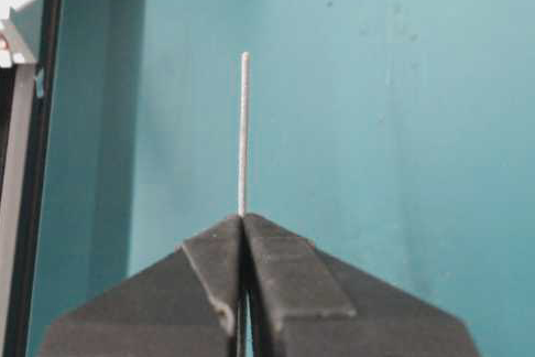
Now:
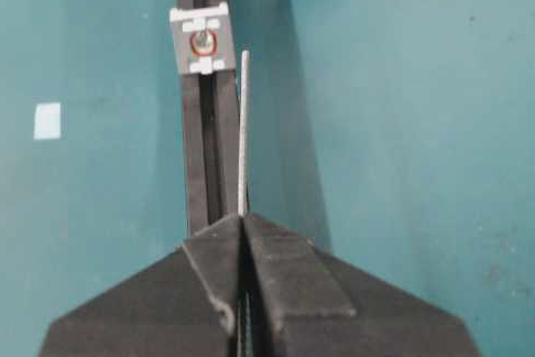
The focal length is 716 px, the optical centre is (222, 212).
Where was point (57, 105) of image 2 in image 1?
out of view
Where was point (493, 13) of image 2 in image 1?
[351, 1]
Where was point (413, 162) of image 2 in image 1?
[227, 164]
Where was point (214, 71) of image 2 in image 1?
[14, 64]
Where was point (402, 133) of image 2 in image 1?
[224, 131]
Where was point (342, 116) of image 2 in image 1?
[170, 104]
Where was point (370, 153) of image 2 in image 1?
[187, 150]
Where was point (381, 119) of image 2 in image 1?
[207, 112]
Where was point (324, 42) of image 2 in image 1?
[169, 15]
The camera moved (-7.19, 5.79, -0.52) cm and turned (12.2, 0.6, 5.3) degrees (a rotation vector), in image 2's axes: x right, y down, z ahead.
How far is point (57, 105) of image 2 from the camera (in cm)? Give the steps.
Match in image 1: out of view, so can't triangulate
Estimated depth ~ 30.0 cm
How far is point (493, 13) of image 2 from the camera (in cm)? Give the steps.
Match in image 1: (351, 1)
Lens distortion: small
Without the rotation = (351, 1) rotated by (-12.2, -0.6, -5.3) degrees = (326, 149)
Disparity in x = 326 - 493 = -167 px
Pixels from centre = 326 - 222 = 104 px
Depth = (focal length * move right - pixels from centre * move ahead) / disparity = (716 * (-7.19) - 104 * (-0.52)) / (-167) = (-5148.04 - (-54.08)) / (-167) = -5093.96 / (-167) = 30.5 cm
